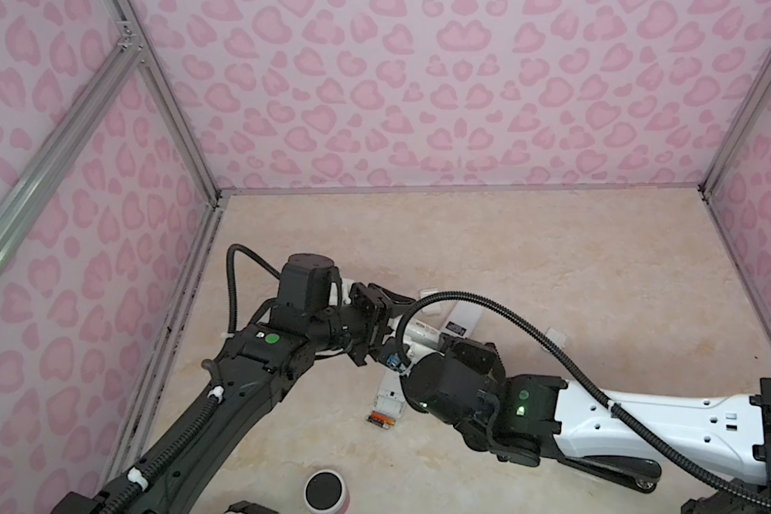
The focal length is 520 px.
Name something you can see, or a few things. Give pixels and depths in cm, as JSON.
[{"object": "pink black tape roll", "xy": [325, 494], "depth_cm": 76.6}]
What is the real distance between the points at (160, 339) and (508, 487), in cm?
71.9
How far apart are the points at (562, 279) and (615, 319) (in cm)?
12.8
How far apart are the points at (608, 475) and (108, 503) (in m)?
0.70
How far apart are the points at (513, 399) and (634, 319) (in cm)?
55.0
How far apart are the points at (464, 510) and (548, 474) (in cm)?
14.6
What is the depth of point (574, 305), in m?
1.03
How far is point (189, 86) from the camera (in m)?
1.04
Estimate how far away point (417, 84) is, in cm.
105.9
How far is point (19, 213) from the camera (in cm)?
66.1
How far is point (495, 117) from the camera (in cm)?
111.8
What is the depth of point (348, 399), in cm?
90.9
